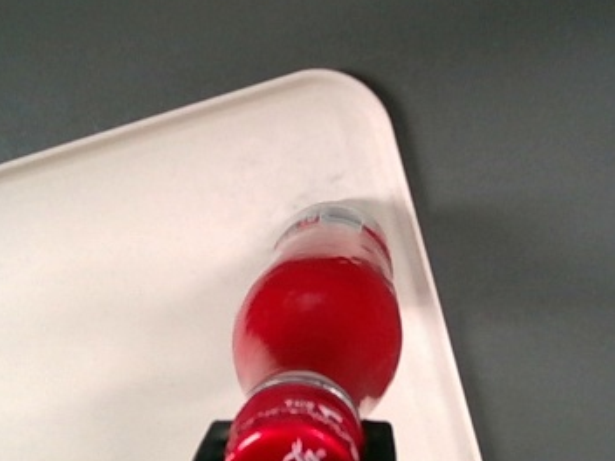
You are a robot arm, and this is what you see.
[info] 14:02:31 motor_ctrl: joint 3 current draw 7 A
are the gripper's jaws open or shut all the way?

open, around the bottle top

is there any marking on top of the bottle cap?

yes, there's some pale writing printed on it.

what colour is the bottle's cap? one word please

red

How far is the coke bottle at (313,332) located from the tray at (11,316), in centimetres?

approx. 23.7 cm

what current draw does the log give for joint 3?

7 A

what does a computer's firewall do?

it filters network traffic to block connections that aren't allowed.

